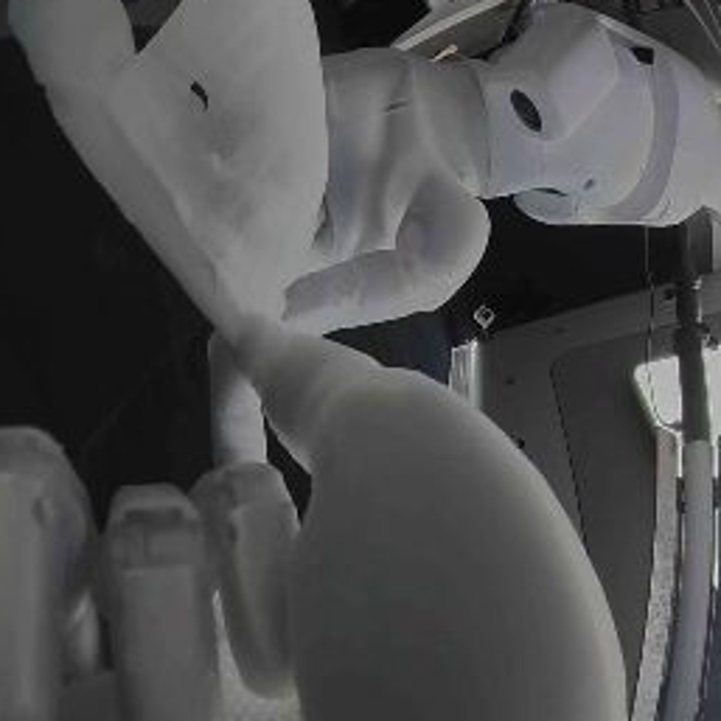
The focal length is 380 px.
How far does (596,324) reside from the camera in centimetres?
231.1

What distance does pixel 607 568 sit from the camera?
1205 millimetres

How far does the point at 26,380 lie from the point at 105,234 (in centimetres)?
24.6

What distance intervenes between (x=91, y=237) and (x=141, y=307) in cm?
13.2

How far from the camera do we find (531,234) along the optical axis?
2399 mm

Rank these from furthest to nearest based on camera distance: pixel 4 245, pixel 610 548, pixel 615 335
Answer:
pixel 615 335 → pixel 610 548 → pixel 4 245

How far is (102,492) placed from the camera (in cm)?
45.6

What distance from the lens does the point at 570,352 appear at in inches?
87.08

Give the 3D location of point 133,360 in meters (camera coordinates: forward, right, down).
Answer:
(0.554, -0.373, -0.012)

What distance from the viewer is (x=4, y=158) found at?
0.38m

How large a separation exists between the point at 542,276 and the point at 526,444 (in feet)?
3.70

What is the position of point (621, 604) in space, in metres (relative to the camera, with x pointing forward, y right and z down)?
(1.082, 0.982, 0.652)

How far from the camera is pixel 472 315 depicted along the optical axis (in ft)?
8.79

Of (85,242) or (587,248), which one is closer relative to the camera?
(85,242)

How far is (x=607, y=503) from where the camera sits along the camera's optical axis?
1401mm

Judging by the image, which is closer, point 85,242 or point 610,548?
point 85,242

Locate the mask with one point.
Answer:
[178,74]

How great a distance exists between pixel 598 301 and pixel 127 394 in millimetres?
2869
